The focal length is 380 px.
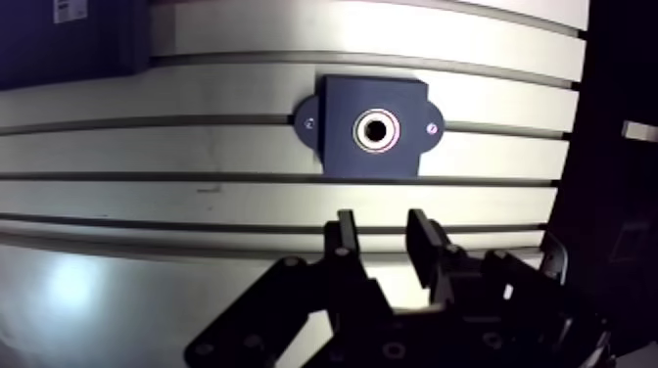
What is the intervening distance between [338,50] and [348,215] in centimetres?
15.1

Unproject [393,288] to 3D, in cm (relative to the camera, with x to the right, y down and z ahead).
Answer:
(7.6, 9.8, 35.3)

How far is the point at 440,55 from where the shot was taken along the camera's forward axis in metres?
0.270

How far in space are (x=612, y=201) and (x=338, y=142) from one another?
1.878 meters

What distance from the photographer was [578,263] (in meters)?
1.582

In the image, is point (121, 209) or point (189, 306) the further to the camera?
point (189, 306)

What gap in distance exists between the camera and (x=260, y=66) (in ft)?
0.893

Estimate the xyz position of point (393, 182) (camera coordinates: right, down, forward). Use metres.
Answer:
(0.067, -0.005, 0.318)

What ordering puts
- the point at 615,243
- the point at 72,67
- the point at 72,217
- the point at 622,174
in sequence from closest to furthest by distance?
the point at 72,67, the point at 72,217, the point at 622,174, the point at 615,243

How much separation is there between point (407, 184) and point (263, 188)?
0.404 feet

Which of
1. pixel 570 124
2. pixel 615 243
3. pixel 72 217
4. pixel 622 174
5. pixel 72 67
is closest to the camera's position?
pixel 72 67

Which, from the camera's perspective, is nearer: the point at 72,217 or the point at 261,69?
the point at 261,69

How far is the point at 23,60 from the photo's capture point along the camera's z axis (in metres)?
0.250

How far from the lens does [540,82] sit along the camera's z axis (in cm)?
28.4

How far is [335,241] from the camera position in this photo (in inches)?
5.95

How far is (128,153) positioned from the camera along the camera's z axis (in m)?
0.299

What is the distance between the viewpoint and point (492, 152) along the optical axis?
0.306 m

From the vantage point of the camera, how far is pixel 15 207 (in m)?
0.319

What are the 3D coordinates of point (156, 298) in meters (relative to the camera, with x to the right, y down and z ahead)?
(-0.164, 0.114, 0.352)

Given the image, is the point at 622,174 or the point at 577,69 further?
the point at 622,174

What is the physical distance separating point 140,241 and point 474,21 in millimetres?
359

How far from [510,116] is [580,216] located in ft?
5.322

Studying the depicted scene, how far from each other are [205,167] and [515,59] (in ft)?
0.912
